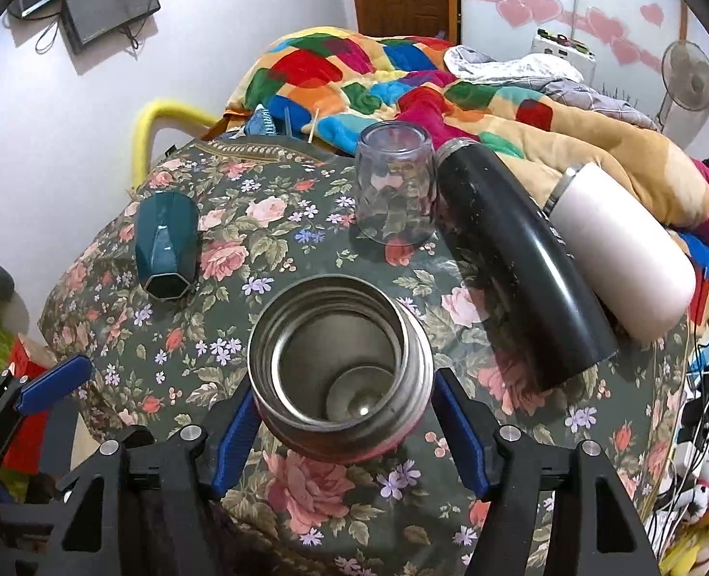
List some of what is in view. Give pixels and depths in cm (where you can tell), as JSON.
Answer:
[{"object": "black flask", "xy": [521, 270], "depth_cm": 16.5}, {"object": "white flask", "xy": [623, 265]}]

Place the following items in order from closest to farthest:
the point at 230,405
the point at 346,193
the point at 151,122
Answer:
1. the point at 230,405
2. the point at 346,193
3. the point at 151,122

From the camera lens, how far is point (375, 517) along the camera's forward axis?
0.478 feet

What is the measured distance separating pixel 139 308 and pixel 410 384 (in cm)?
30.0

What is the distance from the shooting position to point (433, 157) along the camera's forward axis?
201 mm

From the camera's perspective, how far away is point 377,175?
201 mm

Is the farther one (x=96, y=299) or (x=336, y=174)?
(x=96, y=299)

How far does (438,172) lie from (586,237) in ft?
0.43

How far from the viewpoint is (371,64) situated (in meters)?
0.67

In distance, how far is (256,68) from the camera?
0.62 meters

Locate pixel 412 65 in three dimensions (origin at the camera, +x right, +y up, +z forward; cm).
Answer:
(17.7, 66.1, 69.6)

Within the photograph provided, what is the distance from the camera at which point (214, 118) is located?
1186 mm

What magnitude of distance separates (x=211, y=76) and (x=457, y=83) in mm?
1249

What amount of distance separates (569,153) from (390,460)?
569 mm

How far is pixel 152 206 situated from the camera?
229 millimetres

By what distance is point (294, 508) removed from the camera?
15.3 centimetres

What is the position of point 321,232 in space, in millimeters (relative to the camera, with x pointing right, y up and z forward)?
(-30, 50, 266)

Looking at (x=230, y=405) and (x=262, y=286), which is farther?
(x=262, y=286)
